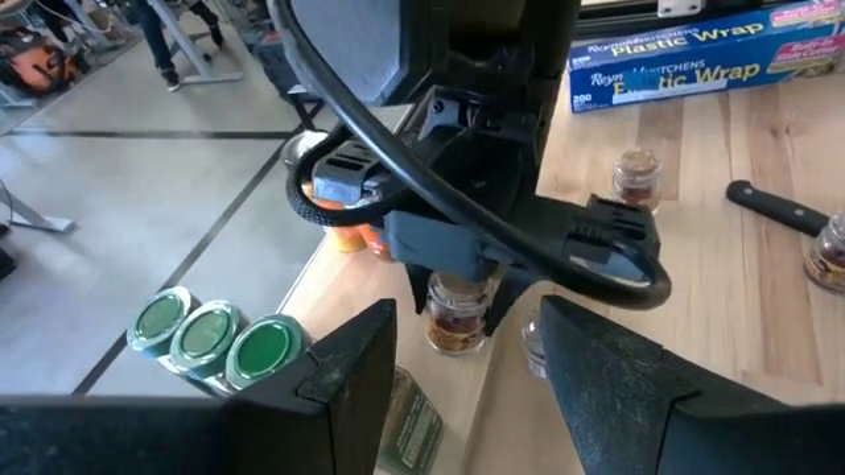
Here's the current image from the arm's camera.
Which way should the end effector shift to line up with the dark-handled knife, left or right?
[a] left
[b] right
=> b
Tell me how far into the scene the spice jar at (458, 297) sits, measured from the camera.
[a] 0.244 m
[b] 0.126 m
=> a
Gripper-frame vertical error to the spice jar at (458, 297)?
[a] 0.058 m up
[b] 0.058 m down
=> b
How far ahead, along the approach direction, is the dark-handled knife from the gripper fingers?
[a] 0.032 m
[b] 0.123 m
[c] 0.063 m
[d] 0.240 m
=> d
